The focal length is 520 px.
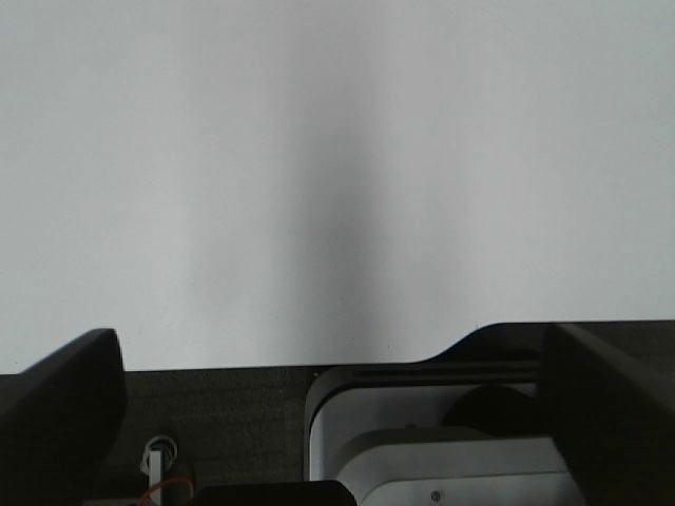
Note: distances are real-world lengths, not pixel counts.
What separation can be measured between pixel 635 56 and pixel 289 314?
27.7cm

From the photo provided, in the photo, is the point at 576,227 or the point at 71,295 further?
the point at 576,227

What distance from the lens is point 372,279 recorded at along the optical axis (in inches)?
12.59

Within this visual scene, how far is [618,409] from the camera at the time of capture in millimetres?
93

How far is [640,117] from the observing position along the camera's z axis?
1.122 feet

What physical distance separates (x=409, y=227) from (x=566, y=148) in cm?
11.5

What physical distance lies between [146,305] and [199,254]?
0.137 ft

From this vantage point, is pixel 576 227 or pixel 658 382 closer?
pixel 658 382

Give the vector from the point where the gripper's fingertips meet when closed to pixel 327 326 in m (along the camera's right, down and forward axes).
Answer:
(-0.005, 0.027, 0.196)

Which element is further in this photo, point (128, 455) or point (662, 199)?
point (128, 455)

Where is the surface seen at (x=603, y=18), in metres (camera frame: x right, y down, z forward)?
(0.172, -0.136, 0.337)

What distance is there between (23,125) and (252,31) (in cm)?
14.0

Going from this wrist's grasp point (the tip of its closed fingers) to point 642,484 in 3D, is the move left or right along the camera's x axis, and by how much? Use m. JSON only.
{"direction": "right", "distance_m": 0.051}

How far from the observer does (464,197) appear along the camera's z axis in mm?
327

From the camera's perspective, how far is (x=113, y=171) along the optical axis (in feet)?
0.986

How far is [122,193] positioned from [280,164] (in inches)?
3.60

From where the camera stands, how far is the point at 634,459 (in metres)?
0.089

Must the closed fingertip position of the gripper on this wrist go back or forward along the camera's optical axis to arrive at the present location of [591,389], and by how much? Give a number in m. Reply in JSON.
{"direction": "back", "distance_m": 0.020}

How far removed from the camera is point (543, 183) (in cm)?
33.4

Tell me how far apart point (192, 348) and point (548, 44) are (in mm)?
290

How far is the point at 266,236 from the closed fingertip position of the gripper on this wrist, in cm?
19.7

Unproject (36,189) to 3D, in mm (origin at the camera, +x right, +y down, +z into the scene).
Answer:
(-169, -23, 296)

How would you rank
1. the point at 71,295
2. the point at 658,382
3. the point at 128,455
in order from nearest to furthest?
the point at 658,382 → the point at 71,295 → the point at 128,455

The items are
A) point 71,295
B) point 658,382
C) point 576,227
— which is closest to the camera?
point 658,382

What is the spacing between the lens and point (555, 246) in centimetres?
33.5

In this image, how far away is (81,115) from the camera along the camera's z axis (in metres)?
0.298

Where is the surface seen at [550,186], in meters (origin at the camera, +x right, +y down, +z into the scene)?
(0.137, -0.028, 0.334)
